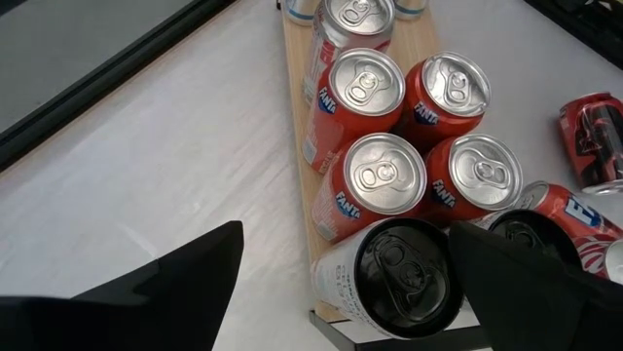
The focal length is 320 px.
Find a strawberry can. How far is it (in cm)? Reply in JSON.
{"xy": [373, 186], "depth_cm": 19.3}
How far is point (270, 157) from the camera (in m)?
0.36
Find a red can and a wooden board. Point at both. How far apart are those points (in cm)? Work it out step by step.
Red can: at (360, 96), depth ≈ 21.2 cm
Wooden board: at (414, 40), depth ≈ 39.3 cm
Gap across the image ≈ 15.0 cm
Depth gap = 39.3 − 21.2 = 18.1 cm
Straight-line distance = √(gap across the image² + depth gap²) = √(15.0² + 18.1²) = 23.5 cm
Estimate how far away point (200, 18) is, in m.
0.40
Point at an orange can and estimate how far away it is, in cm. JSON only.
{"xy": [474, 184], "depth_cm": 20.2}
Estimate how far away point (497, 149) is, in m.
0.21
